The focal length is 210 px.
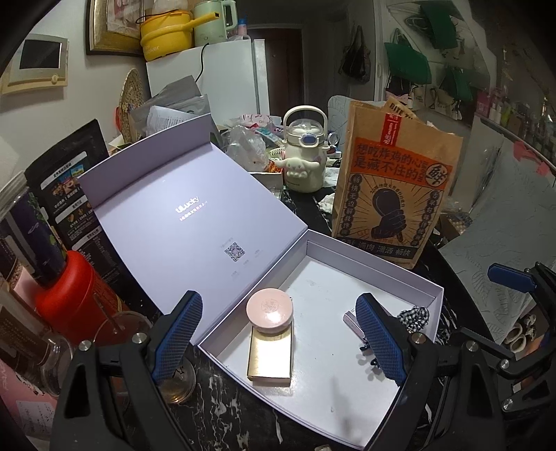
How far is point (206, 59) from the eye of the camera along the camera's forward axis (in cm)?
60.9

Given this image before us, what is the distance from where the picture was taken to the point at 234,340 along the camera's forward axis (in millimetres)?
243

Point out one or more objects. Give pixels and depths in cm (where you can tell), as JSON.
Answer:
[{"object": "red tin", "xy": [69, 298]}, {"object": "gold case", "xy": [269, 357], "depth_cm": 19.5}, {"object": "lilac lid", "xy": [173, 222], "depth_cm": 24.0}, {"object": "pink jar", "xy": [269, 308], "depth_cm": 21.4}, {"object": "open box", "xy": [370, 267], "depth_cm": 27.8}, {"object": "white bottle", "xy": [303, 155], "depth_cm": 41.2}]

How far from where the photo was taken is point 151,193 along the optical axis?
0.809 feet

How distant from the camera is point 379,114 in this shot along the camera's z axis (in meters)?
0.183

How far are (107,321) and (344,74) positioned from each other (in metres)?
2.407

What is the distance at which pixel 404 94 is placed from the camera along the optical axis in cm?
126.3

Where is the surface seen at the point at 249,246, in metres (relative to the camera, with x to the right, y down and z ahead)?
(-0.035, 0.014, 0.263)

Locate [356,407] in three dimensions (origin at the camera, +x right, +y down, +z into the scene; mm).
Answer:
(89, 196, 169)

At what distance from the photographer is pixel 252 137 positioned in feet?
1.311

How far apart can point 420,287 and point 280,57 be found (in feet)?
12.772

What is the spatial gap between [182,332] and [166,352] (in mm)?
17

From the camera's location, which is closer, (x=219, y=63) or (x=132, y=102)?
(x=132, y=102)

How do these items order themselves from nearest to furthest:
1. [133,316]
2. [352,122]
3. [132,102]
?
[133,316] < [352,122] < [132,102]

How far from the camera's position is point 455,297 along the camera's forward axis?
0.256m

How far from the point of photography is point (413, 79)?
1.120 meters

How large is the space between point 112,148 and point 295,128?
45.9 centimetres

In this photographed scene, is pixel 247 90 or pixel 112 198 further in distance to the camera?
pixel 247 90
